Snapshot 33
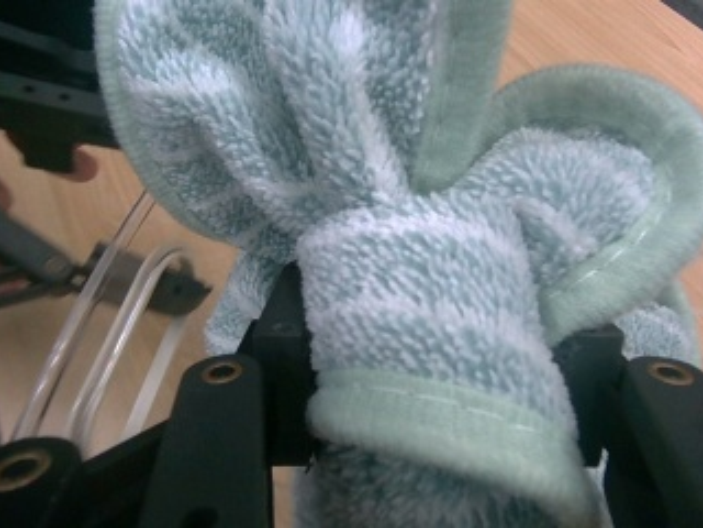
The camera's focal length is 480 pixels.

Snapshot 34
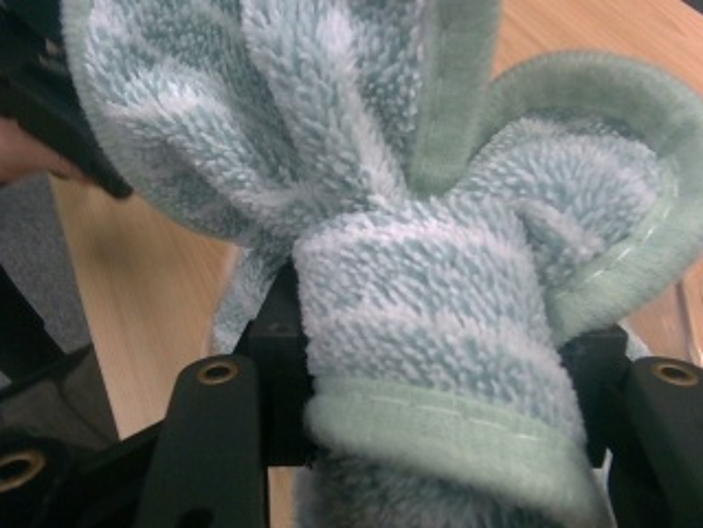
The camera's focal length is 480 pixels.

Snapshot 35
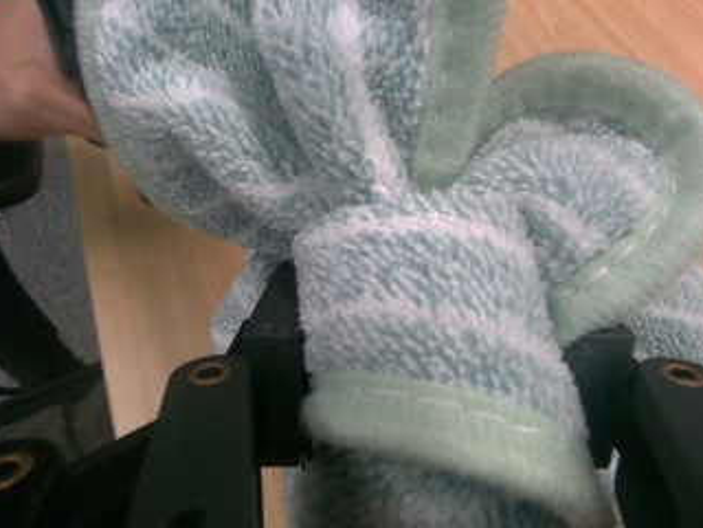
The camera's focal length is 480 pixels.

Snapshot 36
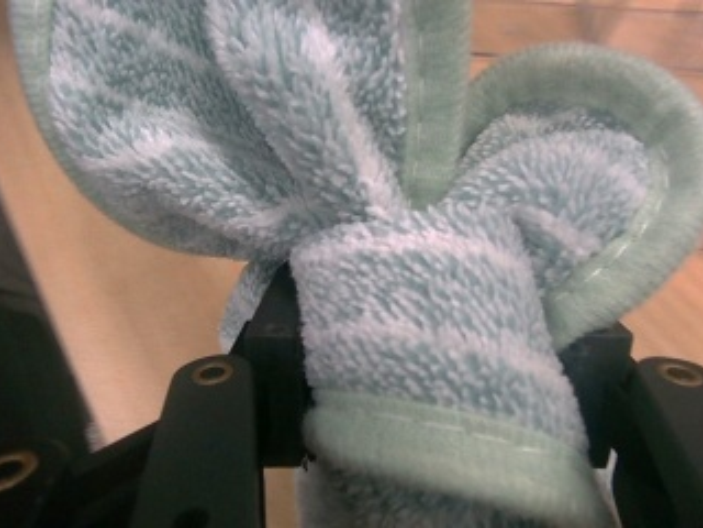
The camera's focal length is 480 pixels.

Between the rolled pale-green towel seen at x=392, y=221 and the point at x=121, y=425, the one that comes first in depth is the rolled pale-green towel seen at x=392, y=221.
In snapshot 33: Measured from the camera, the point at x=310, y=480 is 7.4 cm away.
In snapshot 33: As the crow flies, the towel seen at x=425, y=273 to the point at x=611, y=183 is 3.3 cm.
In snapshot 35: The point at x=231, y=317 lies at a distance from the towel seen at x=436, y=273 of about 4.9 cm.
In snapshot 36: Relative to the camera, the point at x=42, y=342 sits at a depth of 27.5 cm.
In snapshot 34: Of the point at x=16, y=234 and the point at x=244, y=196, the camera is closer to the point at x=244, y=196.
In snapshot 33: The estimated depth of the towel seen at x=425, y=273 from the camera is 6.6 cm.
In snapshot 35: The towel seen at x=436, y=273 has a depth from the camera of 6.6 cm.
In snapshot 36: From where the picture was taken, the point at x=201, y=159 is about 7.7 cm away.
